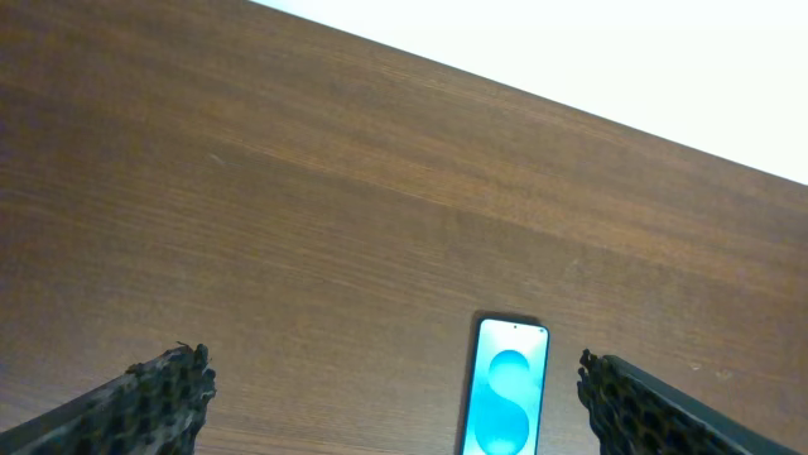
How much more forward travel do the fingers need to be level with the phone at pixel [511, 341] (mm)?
248 millimeters ahead.
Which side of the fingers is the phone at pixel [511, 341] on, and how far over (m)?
Maybe 0.11 meters right.
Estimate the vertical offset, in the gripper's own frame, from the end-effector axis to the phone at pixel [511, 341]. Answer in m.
You'd move 0.21 meters down.
